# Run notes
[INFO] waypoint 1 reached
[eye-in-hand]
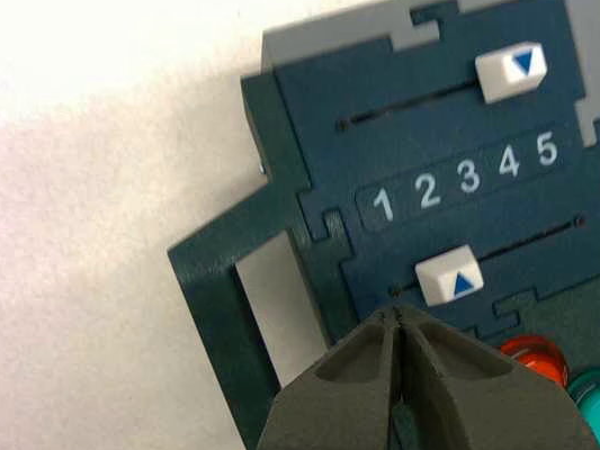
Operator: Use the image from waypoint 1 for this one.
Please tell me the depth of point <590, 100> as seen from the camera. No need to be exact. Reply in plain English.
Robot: Point <590, 100> sits 159 mm from the camera.
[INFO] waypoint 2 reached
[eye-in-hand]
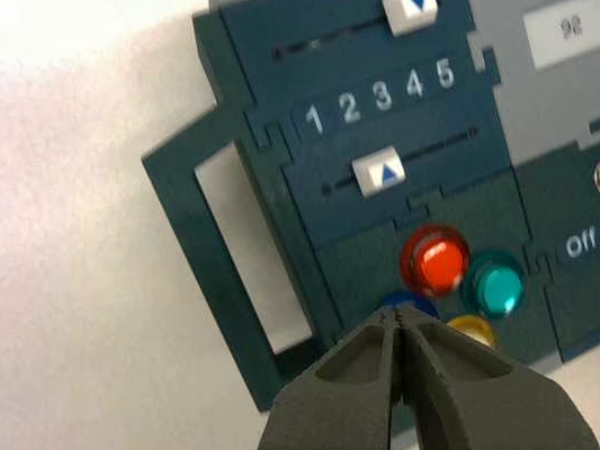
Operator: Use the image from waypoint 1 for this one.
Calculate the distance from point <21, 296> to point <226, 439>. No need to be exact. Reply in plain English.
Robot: The 3D distance between point <21, 296> and point <226, 439> comes to 115 mm.
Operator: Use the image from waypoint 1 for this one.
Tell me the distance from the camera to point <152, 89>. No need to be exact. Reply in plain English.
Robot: Point <152, 89> appears at a camera distance of 231 mm.
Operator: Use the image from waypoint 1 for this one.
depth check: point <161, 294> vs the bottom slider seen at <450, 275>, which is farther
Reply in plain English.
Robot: Comparing point <161, 294> with the bottom slider seen at <450, 275>, the object at greater depth is point <161, 294>.
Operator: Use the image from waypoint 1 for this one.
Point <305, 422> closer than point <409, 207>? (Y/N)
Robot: Y
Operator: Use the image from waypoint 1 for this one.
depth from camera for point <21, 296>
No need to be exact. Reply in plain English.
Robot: The camera sees point <21, 296> at a depth of 233 mm.
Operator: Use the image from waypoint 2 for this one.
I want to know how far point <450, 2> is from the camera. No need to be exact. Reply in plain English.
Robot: The camera is separated from point <450, 2> by 201 mm.
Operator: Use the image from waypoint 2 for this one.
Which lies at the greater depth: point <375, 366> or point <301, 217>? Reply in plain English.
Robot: Between point <375, 366> and point <301, 217>, the one lying at greater depth is point <301, 217>.
